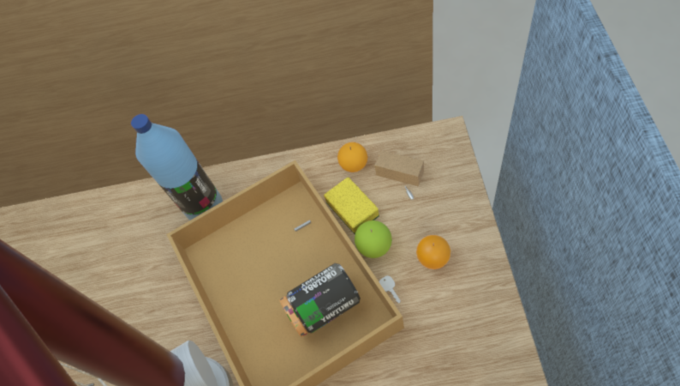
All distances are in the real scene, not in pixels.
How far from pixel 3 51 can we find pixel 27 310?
104.3 centimetres

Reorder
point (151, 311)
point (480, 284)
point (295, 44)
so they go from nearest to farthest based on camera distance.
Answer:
point (480, 284) → point (151, 311) → point (295, 44)

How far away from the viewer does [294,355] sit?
1.044 m

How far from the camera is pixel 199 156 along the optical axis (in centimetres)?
183.3

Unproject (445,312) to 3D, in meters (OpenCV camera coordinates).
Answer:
(0.199, 0.224, 1.045)

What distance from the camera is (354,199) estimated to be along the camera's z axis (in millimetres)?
1150

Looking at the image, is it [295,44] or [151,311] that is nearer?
[151,311]

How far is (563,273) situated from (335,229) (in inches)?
18.88

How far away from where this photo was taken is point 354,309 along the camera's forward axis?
1.070m

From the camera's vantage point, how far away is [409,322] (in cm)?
104.6

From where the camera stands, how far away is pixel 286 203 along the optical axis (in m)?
1.205

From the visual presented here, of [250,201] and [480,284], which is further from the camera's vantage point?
[250,201]

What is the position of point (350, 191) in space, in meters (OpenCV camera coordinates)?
(0.022, -0.003, 1.160)

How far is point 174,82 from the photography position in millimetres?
1529

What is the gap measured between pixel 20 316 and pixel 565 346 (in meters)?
1.105

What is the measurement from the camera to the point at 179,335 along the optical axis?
43.22 inches

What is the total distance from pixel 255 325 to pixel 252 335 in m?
0.020

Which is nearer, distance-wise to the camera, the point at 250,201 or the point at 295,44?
the point at 250,201

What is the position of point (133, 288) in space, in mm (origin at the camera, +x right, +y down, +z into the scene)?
(-428, 198, 1162)

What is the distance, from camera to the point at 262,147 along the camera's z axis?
1.837 m

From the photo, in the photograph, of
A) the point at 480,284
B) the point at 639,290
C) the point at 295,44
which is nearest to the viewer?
the point at 639,290

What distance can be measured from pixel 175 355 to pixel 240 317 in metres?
0.215

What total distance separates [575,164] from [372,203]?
1.284 ft
